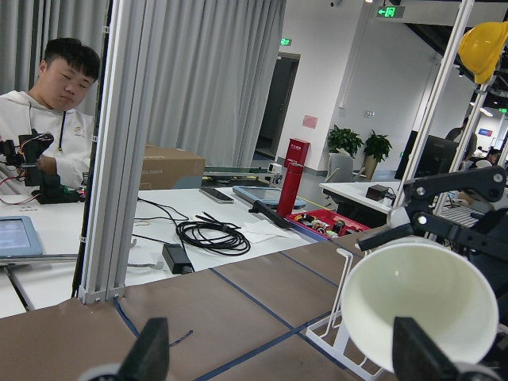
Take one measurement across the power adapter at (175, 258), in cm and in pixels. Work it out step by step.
True size ≈ 5.1 cm
Edges: (168, 263), (186, 253)
Size in pixels = √((186 - 168)² + (263 - 253)²) = 21 px
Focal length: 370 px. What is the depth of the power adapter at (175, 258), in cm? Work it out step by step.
Depth = focal length · true size / size in pixels = 370 · 5.1 / 21 = 89.9 cm
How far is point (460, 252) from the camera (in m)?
0.250
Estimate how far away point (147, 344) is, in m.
0.122
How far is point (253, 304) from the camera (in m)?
0.705
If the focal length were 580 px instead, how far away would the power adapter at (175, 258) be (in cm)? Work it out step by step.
Depth = focal length · true size / size in pixels = 580 · 5.1 / 21 = 140.9 cm
